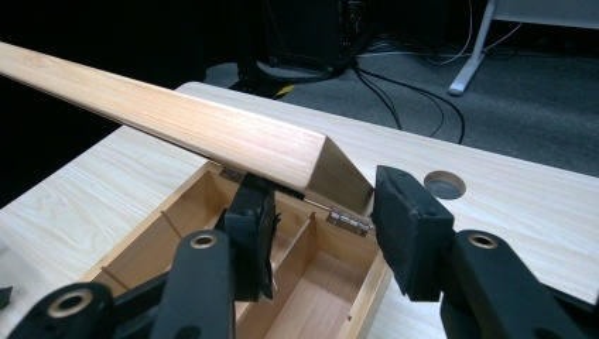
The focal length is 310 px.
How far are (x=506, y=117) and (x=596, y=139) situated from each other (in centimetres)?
31.1

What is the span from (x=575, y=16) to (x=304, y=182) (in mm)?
1907

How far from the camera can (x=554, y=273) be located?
0.297 meters

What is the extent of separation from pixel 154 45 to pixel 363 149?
1199mm

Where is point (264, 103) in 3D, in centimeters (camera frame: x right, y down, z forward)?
(-6.2, -11.9, 56.2)

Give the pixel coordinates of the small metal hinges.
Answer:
(346, 223)

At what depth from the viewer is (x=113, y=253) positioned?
28.0 centimetres

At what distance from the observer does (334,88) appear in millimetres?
1668

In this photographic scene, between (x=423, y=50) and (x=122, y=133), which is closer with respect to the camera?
(x=122, y=133)

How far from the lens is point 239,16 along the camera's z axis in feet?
4.774

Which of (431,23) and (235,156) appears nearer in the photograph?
(235,156)

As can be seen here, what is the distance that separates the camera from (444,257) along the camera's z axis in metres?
0.071

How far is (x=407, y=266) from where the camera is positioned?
76mm

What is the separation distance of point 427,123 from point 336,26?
2.183ft

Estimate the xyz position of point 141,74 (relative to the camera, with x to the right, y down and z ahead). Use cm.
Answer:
(-66.0, -40.0, 128.5)

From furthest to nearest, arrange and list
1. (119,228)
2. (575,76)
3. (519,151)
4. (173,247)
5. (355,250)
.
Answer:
(575,76)
(519,151)
(119,228)
(173,247)
(355,250)

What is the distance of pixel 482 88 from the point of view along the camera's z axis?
151.1cm

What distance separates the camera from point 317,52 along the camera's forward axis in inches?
65.97
